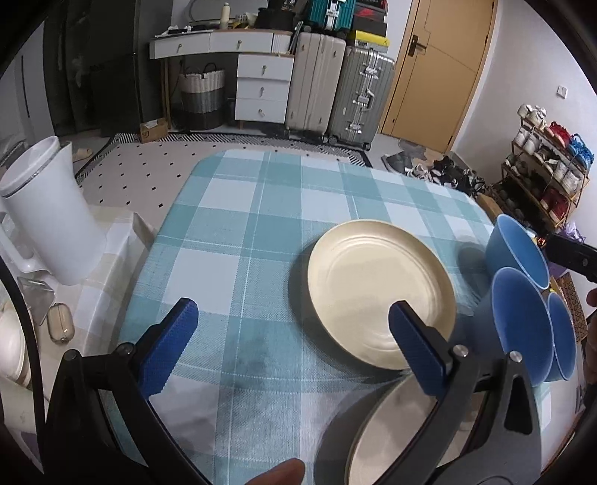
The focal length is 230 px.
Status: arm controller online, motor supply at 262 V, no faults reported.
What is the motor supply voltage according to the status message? 262 V
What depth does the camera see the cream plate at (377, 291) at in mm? 282 millimetres
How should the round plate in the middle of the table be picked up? Grip it by the rim and keep it level
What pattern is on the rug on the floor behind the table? Small dark dots on a pale background
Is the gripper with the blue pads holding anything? No, its jaws are open with nothing held between them.
